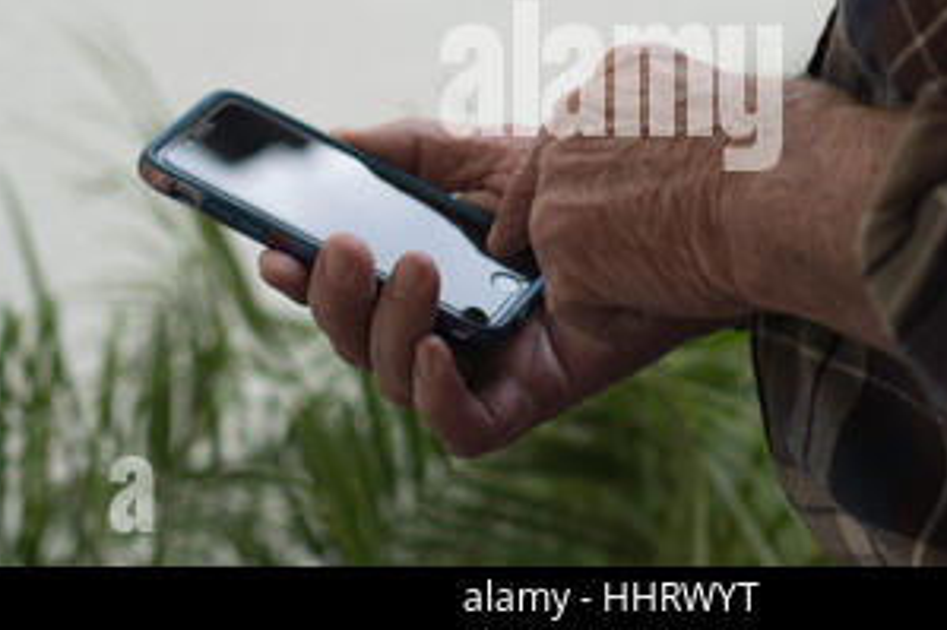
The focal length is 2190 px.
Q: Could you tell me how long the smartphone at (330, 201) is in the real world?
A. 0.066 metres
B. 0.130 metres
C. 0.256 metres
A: B.
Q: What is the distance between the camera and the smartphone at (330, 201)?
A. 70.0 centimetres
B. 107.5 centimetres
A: A.
